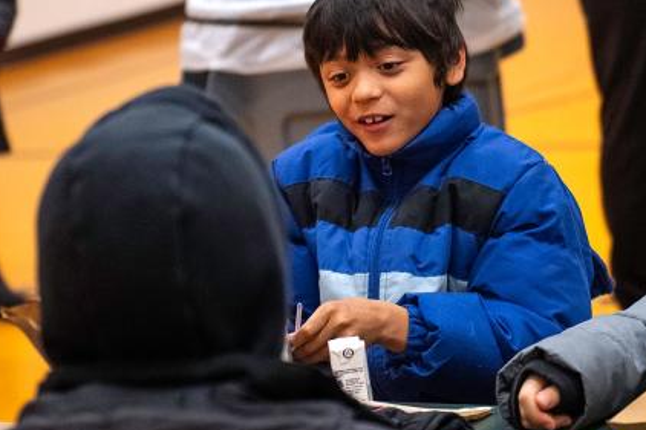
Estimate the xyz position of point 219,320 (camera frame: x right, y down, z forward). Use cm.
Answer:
(-8, 8, 144)

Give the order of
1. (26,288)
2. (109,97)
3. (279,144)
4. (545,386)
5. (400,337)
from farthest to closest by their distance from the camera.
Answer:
1. (109,97)
2. (26,288)
3. (279,144)
4. (400,337)
5. (545,386)

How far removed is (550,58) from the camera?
876cm

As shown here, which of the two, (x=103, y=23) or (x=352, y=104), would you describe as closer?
(x=352, y=104)

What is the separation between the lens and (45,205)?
150cm

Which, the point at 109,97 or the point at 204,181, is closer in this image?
the point at 204,181

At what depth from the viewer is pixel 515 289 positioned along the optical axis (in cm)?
265

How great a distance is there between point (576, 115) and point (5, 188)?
7.95ft

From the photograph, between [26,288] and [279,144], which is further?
[26,288]

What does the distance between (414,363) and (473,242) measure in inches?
8.4

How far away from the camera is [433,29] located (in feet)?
9.15

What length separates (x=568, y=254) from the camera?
2.69 metres

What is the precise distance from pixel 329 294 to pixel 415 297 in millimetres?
180

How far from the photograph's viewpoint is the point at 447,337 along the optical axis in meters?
2.58

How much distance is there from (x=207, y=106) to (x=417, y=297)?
1.14 meters

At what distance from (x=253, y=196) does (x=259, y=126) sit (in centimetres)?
293

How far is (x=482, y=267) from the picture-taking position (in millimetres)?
2685

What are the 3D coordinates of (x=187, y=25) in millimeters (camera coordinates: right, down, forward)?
(-335, -469, 4456)

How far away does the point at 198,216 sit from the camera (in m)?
1.43

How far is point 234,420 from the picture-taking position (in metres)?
1.42

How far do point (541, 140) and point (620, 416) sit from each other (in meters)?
5.23

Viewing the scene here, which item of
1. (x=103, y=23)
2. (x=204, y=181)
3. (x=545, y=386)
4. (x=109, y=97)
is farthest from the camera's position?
(x=103, y=23)

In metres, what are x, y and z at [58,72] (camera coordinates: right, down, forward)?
(-1.46, -0.79, 10.03)
